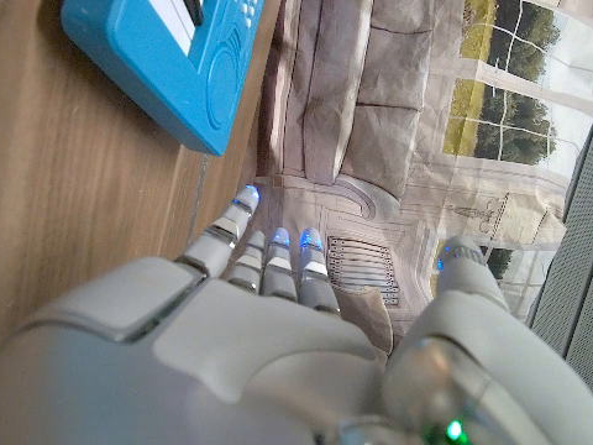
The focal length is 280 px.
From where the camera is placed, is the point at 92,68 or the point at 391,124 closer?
the point at 92,68

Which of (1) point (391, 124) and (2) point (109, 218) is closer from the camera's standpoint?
(2) point (109, 218)

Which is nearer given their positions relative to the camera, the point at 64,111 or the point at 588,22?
the point at 64,111

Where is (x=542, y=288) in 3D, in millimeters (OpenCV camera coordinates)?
(1154, 287, 1227)

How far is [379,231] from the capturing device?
26.62 inches

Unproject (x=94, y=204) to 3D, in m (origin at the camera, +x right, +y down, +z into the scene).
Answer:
(-0.134, -0.011, 0.192)

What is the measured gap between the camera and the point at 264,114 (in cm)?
62.6

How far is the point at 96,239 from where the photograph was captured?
203mm

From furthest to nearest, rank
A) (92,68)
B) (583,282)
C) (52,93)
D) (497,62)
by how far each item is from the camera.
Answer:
(583,282), (497,62), (92,68), (52,93)

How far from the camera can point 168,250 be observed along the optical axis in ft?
1.093

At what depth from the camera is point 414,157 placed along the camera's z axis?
0.632m

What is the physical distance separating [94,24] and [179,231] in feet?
0.808

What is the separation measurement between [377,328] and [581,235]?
125.1 centimetres

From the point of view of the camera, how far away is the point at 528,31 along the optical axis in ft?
2.002

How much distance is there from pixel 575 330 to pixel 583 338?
0.122 feet

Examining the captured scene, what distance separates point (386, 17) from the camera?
0.654 meters

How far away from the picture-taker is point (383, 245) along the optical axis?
2.191 ft

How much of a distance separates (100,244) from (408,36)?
2.399 ft

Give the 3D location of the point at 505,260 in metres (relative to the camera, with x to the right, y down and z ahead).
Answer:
(0.515, 0.086, 0.651)

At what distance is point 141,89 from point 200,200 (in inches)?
9.73

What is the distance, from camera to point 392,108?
0.621 meters

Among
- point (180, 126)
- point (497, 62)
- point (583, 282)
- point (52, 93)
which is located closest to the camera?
point (52, 93)

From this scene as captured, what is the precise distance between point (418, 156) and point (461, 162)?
0.094 meters
